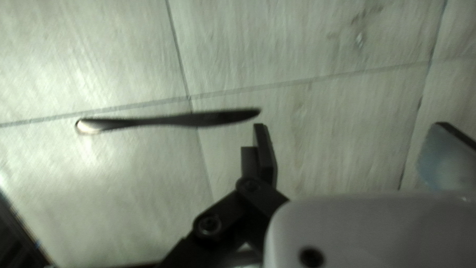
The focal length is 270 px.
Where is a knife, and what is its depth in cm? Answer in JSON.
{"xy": [213, 119], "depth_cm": 35.9}
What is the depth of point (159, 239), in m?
0.472
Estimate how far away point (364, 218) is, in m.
0.077
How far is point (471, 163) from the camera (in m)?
0.116
